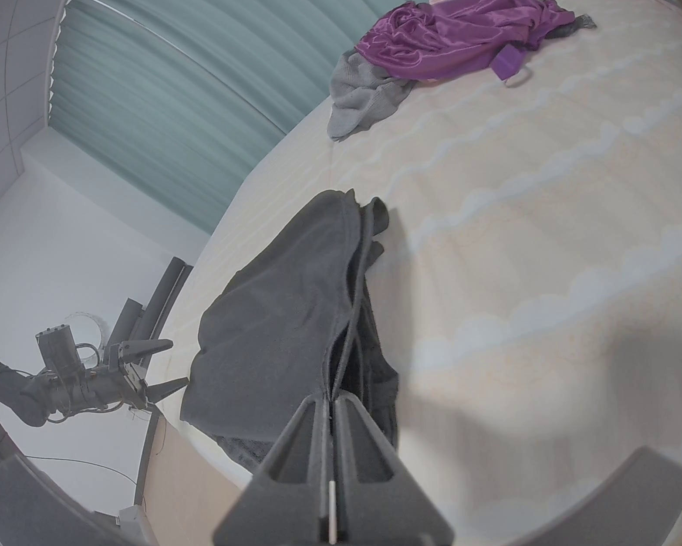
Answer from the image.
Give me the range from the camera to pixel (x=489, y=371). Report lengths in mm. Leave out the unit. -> 81
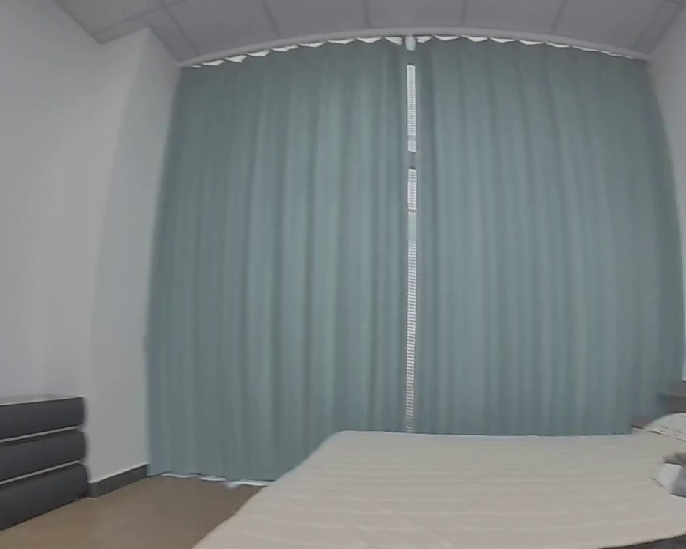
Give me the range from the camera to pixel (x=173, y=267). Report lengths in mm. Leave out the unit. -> 2326
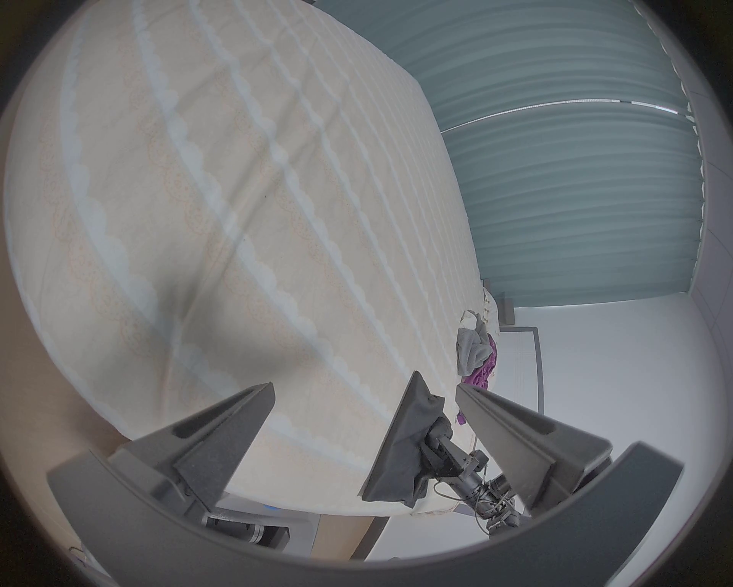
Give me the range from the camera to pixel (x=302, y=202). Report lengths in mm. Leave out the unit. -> 170
